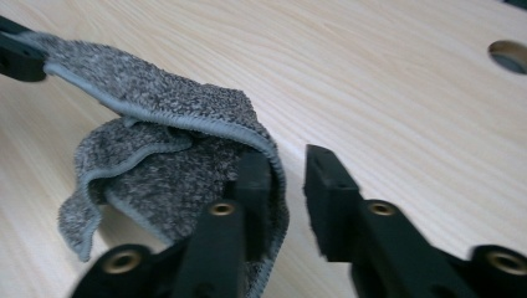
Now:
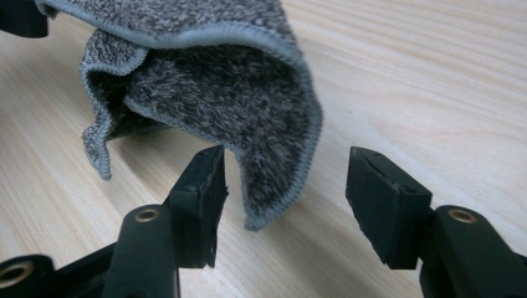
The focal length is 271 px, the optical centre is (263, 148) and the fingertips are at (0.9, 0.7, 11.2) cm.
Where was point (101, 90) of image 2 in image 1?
[93, 190]
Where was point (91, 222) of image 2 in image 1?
[51, 283]
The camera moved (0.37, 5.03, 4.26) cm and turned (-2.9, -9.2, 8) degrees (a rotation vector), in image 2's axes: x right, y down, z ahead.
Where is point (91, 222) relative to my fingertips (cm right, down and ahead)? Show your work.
In image 1: (51, 283)
Lens distortion: small
With the camera's turn undone = (51, 283) rotated by (2.9, 9.2, -8) degrees = (134, 276)
Shift in y = 276 - 222 = 54 px
Pixels from centre = 276 - 148 = 128 px
Depth = (focal length · move down - pixels from centre · move ahead) / shift = (271 · 5.03 - 128 · 4.26) / 54 = (1363.13 - 545.28) / 54 = 817.85 / 54 = 15.1 cm
Right of the camera = (x - centre x) · depth / focal length = (91 - 263) · 15.1 / 271 = -9.6 cm
Down from the camera = (y - centre y) · depth / focal length = (222 - 148) · 15.1 / 271 = 4.1 cm
From the fingertips = (right, down, depth) - fingertips = (-9.6, 4.1, 15.1) - (0.9, 0.7, 11.2) = (-10.5, 3.4, 3.9) cm
Is that point where the fingertips would close? no
